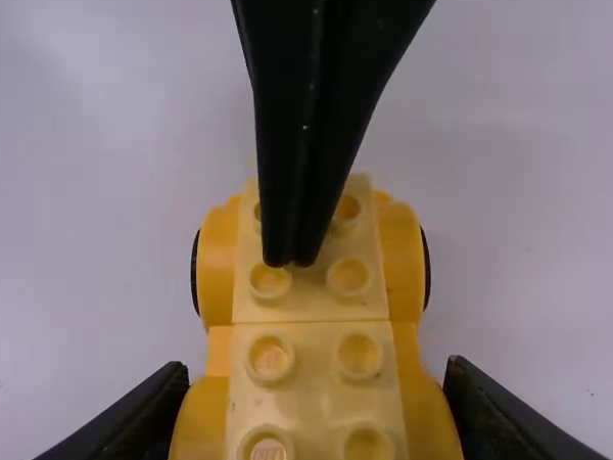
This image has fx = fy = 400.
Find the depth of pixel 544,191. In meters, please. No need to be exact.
0.15 meters.
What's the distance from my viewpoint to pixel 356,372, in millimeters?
73 millimeters.
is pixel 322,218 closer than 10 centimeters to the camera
Yes.
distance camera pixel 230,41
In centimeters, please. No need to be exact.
20 centimeters.
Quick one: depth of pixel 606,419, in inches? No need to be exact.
4 inches.
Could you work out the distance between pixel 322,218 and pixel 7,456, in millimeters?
106 millimeters.
